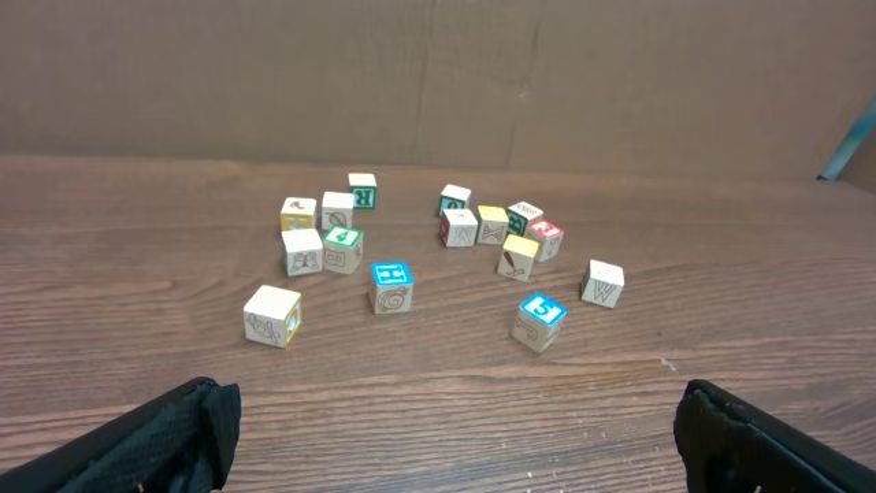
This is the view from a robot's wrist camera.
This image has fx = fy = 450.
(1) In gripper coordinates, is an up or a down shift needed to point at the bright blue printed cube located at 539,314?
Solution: down
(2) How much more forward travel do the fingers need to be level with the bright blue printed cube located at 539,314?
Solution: 22.1cm
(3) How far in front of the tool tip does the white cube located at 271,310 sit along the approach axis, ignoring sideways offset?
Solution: 18.8cm
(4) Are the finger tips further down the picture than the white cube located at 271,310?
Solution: yes
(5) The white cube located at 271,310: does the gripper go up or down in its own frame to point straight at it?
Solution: down
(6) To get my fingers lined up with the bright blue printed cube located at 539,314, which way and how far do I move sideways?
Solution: 7.9cm to the right
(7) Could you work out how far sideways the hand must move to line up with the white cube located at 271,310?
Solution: 11.7cm to the left
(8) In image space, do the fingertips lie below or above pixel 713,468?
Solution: above
